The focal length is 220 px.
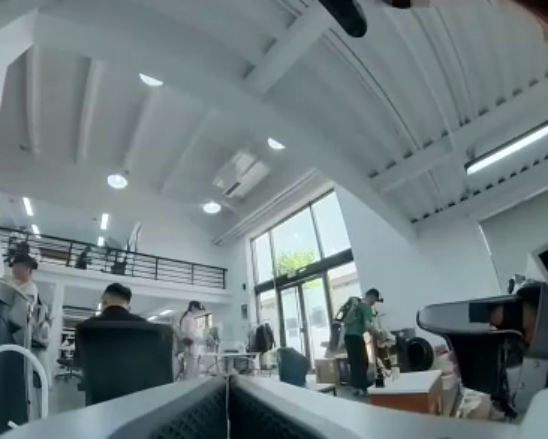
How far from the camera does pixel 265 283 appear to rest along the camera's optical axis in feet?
22.27

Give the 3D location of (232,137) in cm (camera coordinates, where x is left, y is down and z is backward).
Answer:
(99.4, -213.7, -577.0)

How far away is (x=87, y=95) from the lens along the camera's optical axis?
3.88 m

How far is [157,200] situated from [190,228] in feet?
5.01

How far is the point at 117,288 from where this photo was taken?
1.20 meters

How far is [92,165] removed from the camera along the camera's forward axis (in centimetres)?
543.5

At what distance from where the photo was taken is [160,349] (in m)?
0.88

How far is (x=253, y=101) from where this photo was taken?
1597 millimetres

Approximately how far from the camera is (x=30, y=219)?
160.82 inches

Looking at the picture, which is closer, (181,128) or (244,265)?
(181,128)

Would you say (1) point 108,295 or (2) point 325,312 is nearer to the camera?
(1) point 108,295

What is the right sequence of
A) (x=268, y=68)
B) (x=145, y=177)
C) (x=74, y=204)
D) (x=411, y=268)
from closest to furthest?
1. (x=268, y=68)
2. (x=411, y=268)
3. (x=74, y=204)
4. (x=145, y=177)

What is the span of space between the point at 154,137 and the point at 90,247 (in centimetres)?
359.1

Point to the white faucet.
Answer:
[12, 351]

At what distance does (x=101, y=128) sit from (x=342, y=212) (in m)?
6.36

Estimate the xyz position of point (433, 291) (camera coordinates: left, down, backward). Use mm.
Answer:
(-3010, 1185, -3804)

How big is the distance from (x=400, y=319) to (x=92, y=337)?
4854 mm

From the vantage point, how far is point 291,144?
2008 mm
